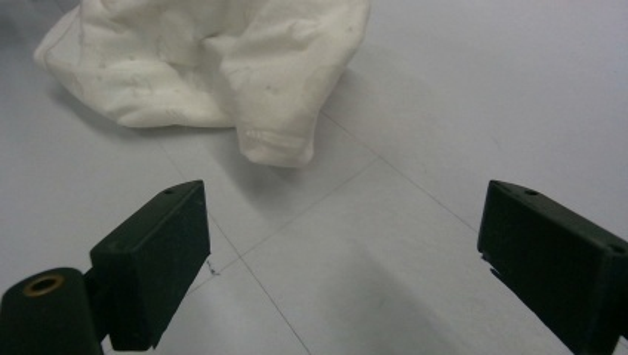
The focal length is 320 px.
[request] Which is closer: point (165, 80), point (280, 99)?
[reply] point (280, 99)
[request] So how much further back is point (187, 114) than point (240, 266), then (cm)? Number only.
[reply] 5.2
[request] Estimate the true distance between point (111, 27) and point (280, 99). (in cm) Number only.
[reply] 13.7
